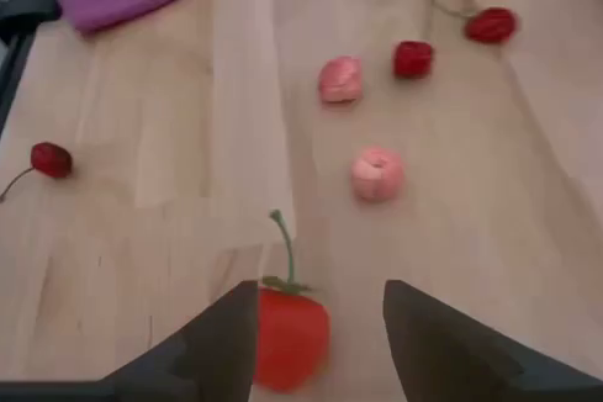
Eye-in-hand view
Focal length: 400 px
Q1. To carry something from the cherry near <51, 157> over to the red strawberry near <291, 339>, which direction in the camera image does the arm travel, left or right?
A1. right

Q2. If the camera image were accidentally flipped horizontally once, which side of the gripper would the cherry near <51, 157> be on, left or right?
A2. right

